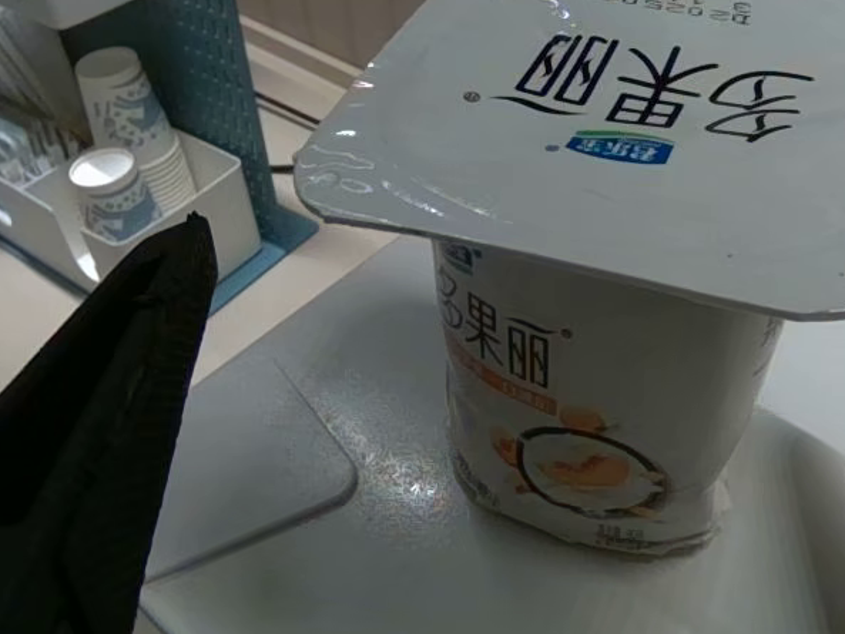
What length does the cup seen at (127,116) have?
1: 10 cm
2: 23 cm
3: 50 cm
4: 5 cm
1
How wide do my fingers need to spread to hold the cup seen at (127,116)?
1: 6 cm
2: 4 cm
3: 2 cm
1
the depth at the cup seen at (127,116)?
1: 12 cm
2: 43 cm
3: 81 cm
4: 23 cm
3
